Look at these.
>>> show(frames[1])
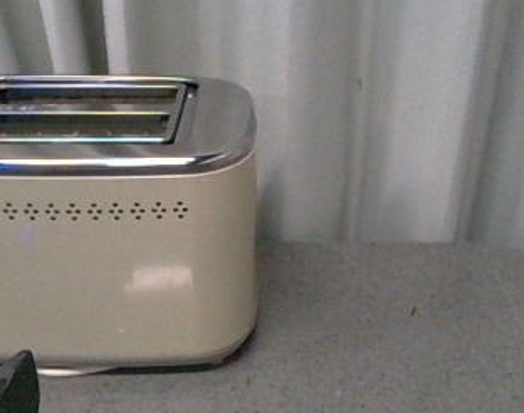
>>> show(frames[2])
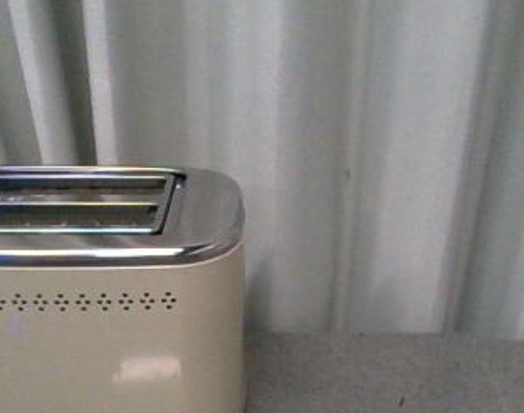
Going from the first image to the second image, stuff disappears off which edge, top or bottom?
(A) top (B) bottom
(B) bottom
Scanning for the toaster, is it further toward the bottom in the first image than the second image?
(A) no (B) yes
(A) no
